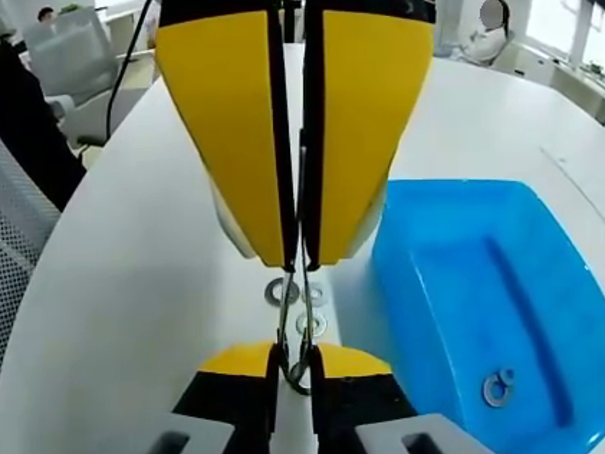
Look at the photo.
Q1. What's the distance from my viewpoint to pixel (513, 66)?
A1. approx. 2676 millimetres

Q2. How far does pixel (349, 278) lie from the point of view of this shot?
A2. approx. 180 millimetres

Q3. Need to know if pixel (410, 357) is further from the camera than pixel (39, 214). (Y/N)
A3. N

